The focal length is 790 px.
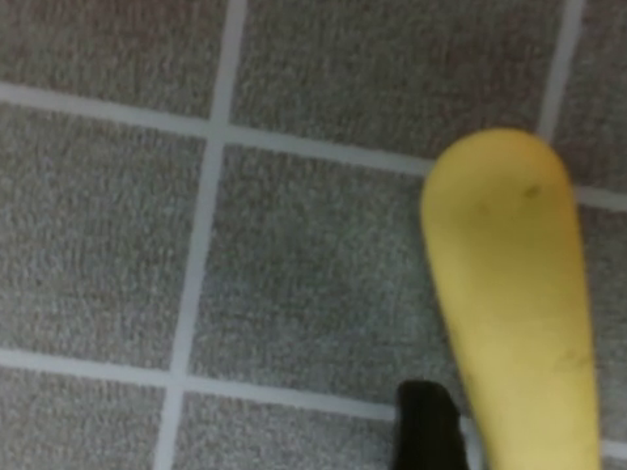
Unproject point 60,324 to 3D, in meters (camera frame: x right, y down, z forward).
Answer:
(-0.043, 0.015, 0.133)

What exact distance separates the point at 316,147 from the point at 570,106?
0.04m

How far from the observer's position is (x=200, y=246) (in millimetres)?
133

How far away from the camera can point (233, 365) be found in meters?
0.14

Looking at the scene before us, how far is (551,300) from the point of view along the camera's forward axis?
129mm

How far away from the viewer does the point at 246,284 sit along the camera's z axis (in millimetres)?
135

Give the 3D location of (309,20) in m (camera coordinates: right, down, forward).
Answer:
(-0.001, -0.035, 0.130)

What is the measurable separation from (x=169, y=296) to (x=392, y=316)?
0.126 feet

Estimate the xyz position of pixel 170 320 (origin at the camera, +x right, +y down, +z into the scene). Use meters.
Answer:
(-0.024, 0.015, 0.134)

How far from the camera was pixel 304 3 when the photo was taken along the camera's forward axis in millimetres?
130

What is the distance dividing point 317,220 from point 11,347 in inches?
2.20

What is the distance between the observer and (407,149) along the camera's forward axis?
0.440 feet

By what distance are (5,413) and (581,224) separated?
0.10m

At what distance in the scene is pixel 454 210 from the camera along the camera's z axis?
0.13m

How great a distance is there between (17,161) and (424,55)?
0.07 meters

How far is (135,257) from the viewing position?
5.22 inches

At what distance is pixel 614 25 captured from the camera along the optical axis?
0.441 feet

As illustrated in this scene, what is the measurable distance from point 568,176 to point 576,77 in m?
0.02
